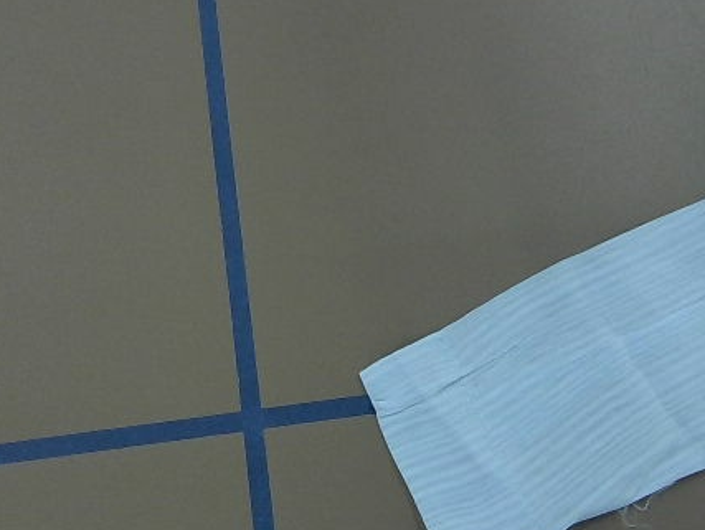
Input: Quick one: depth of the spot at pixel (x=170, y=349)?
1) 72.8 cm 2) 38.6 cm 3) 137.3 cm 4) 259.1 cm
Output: 2) 38.6 cm
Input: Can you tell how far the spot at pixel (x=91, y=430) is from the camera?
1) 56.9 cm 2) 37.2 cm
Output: 2) 37.2 cm
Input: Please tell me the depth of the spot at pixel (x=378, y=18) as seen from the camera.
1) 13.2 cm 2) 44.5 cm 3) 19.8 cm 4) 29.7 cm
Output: 2) 44.5 cm
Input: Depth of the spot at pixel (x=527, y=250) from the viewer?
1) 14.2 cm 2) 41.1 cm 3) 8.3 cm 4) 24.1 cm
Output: 2) 41.1 cm
